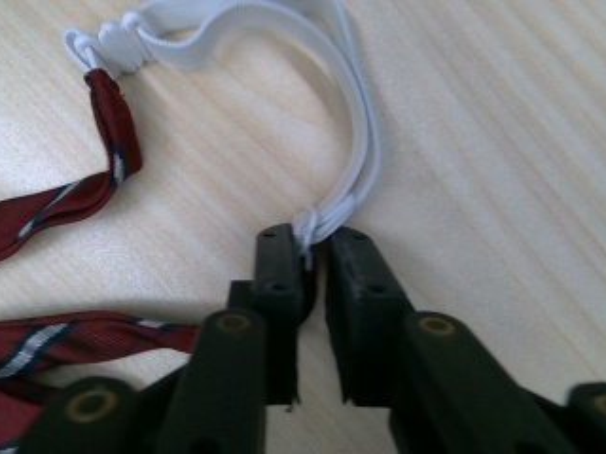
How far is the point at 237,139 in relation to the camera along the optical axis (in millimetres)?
110

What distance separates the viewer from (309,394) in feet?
0.383

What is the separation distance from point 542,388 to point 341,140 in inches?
3.59

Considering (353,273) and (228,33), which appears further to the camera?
(228,33)

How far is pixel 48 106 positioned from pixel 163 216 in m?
0.043

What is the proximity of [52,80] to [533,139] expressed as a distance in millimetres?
131

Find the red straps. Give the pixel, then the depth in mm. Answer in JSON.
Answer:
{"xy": [38, 212], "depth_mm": 103}

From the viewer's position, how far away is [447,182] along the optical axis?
116 mm

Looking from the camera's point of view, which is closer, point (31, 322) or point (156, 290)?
point (31, 322)

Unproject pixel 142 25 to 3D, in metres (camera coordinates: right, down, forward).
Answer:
(-0.041, -0.052, 0.103)

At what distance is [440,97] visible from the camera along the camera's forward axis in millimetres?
114

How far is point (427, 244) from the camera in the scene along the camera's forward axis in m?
0.117

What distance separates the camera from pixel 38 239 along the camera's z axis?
0.107 metres

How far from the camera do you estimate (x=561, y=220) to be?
120 mm

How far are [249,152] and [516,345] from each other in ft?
0.304

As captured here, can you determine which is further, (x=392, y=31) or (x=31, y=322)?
(x=392, y=31)

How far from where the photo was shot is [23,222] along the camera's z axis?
0.336 feet

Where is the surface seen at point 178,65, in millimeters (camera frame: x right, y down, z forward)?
(-33, -43, 106)

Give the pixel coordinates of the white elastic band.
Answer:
(360, 122)
